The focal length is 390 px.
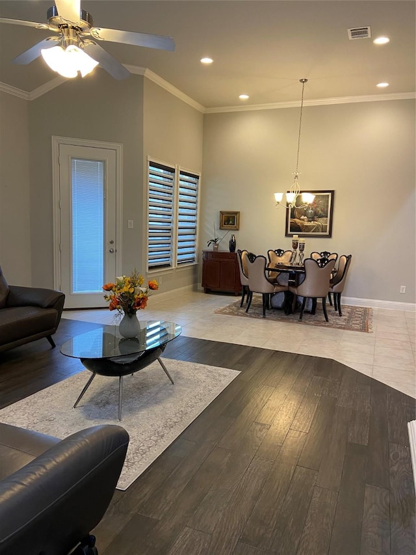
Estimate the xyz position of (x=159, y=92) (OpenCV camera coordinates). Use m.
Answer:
(-0.80, -3.08, 6.40)

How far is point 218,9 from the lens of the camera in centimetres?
411

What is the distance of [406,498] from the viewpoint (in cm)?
199

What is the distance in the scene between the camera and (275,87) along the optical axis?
21.4 ft

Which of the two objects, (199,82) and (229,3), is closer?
(229,3)

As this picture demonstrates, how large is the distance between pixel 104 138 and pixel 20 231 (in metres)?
1.90

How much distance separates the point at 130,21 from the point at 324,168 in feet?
13.9

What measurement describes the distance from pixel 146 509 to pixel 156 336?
145 cm

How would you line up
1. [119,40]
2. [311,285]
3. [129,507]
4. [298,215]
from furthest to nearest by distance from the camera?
1. [298,215]
2. [311,285]
3. [119,40]
4. [129,507]

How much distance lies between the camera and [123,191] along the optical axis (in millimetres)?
6098

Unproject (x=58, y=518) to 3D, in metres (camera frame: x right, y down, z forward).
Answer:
(-0.43, 0.69, 1.11)

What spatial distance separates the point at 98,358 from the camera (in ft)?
8.73

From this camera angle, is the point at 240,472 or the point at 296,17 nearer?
the point at 240,472

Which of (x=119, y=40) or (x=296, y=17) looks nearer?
(x=119, y=40)

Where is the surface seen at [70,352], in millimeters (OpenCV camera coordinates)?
(-993, 540, 2787)

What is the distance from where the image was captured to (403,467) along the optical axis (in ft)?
7.38

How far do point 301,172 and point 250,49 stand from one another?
282 cm

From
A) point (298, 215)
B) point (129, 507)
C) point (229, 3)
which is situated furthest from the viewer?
point (298, 215)

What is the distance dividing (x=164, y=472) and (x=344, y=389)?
1.86 metres

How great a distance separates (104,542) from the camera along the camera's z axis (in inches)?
65.6

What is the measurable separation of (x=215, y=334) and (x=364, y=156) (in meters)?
4.46

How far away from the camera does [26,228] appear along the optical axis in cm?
584

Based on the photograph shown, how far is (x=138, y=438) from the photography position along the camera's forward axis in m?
2.46
